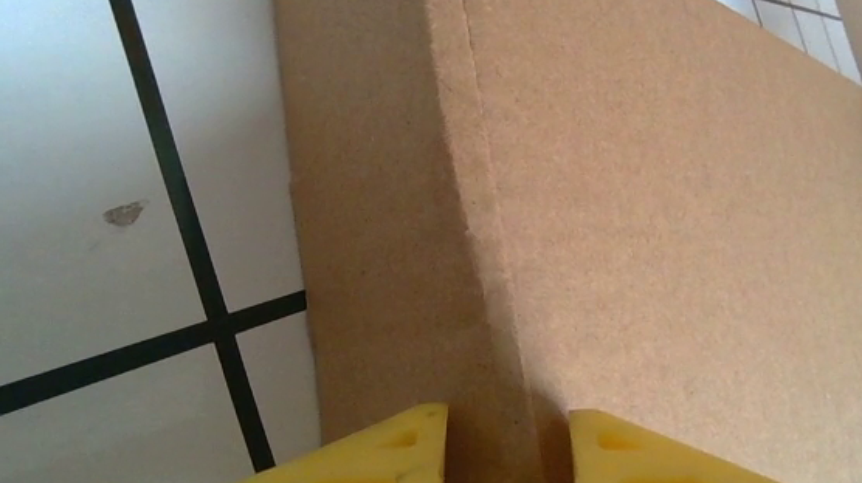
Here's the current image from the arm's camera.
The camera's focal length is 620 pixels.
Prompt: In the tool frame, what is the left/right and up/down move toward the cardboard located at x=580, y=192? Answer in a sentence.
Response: It's 1.4 centimeters right and 2.8 centimeters up in the gripper's frame.

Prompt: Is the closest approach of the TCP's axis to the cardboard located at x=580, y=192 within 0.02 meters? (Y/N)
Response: N

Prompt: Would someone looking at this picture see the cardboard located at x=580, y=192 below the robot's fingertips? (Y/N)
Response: N.

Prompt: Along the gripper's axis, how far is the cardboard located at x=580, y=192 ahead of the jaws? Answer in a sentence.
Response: In the pointing direction, the distance still to close between the jaws and the cardboard located at x=580, y=192 is 3.1 centimeters.

